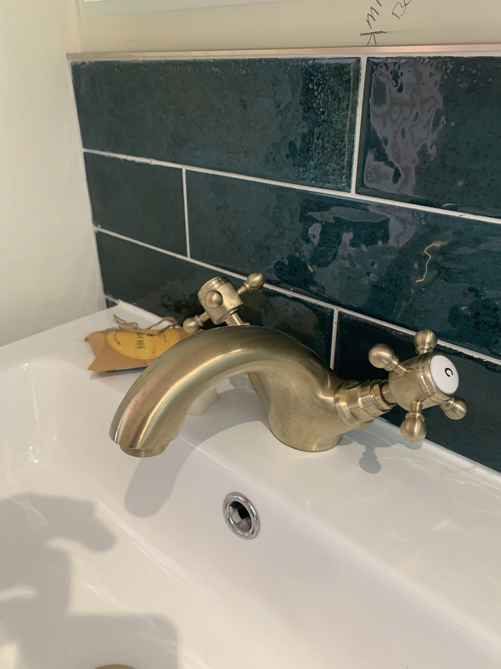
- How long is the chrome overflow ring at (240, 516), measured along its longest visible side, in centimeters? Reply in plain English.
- A ruler laid along the chrome overflow ring at (240, 516) would read about 3.3 cm.
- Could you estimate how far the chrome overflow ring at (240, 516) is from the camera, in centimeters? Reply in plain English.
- The camera sees the chrome overflow ring at (240, 516) at a depth of 46.4 cm.
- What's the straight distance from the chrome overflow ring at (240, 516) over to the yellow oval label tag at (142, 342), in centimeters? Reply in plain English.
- The yellow oval label tag at (142, 342) lies at a distance from the chrome overflow ring at (240, 516) of about 17.5 cm.
